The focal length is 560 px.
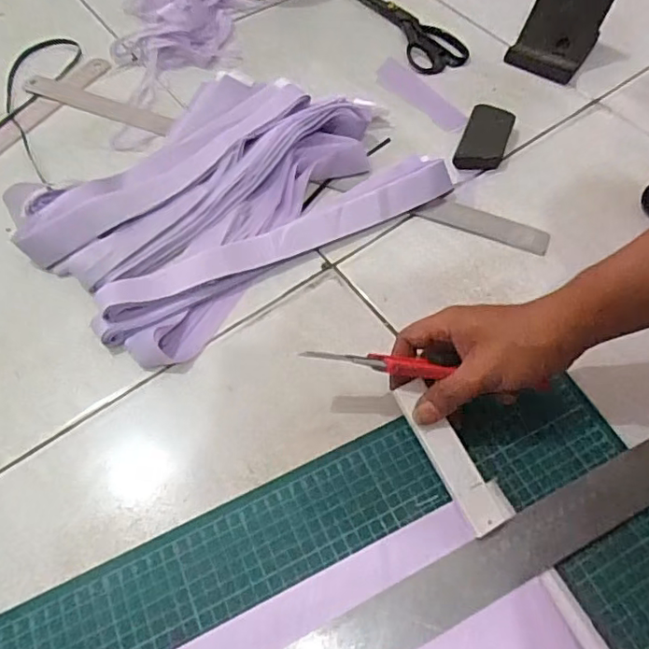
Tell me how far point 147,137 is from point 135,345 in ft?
0.86

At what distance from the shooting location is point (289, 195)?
56.3 centimetres

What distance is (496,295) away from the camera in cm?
52.3

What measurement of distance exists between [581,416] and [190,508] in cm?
31.6

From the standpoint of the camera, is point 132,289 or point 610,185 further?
point 610,185

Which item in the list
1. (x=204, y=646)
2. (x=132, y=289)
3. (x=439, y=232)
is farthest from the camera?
(x=439, y=232)

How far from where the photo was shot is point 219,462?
1.464 feet

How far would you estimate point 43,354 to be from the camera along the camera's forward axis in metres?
0.49

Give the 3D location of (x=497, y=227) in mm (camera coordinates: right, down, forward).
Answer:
(174, -98, 560)

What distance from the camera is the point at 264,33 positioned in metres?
0.72

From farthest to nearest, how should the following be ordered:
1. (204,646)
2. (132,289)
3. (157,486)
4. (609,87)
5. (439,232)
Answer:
(609,87), (439,232), (132,289), (157,486), (204,646)

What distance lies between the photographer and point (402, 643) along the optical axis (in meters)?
0.39

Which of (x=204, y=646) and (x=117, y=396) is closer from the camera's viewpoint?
(x=204, y=646)

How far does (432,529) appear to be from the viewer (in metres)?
0.41

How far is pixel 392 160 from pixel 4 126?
0.43 meters

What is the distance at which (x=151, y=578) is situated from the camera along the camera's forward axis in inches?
15.87

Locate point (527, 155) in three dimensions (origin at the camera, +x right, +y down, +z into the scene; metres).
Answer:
(0.224, -0.187, 0.610)

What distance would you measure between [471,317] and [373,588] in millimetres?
200

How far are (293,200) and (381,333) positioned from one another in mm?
167

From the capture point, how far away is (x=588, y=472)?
441 millimetres

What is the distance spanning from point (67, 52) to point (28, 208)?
11.18 inches

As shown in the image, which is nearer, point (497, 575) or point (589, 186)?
point (497, 575)

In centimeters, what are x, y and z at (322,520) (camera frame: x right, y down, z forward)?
(-0.1, 14.3, 42.4)
